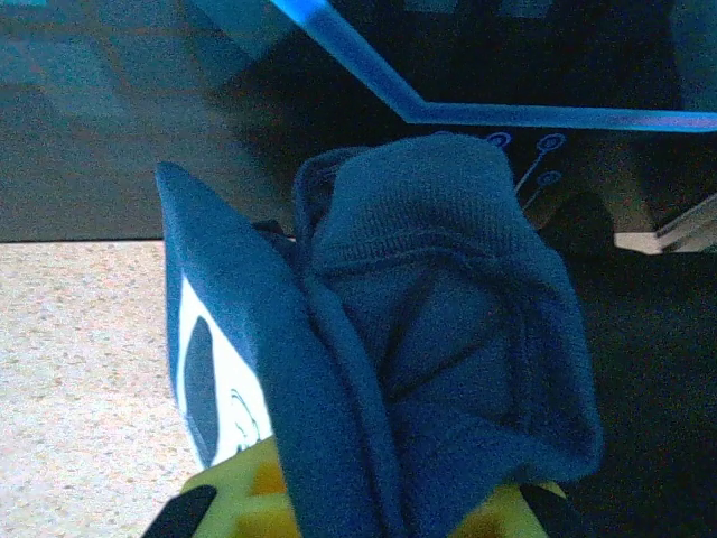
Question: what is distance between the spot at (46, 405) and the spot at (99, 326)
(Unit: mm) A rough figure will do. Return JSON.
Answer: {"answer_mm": 63}

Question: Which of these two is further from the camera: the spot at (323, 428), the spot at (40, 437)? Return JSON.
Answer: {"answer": "spot at (40, 437)"}

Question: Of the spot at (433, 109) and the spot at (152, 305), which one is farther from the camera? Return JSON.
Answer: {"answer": "spot at (152, 305)"}

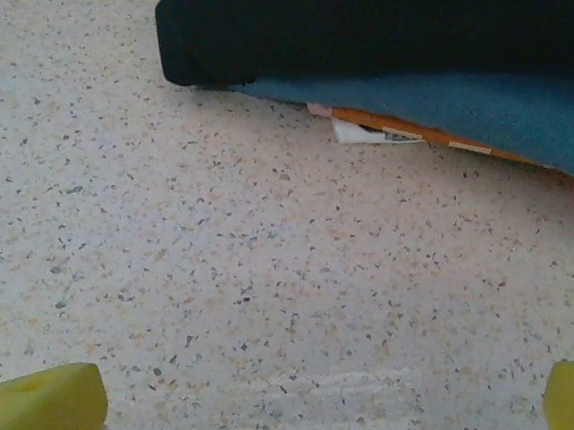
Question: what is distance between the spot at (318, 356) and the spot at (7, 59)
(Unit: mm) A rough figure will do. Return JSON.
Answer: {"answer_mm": 259}

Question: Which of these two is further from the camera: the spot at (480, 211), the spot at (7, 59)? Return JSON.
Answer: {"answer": "spot at (7, 59)"}

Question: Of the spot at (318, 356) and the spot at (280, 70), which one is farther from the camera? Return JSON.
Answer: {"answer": "spot at (280, 70)"}

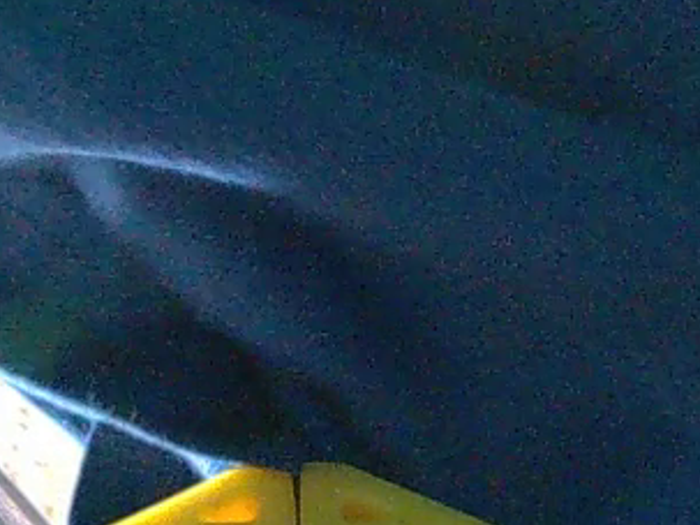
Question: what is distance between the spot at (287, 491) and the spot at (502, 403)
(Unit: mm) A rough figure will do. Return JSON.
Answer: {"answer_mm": 47}

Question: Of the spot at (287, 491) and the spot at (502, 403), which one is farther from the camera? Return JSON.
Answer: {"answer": "spot at (502, 403)"}

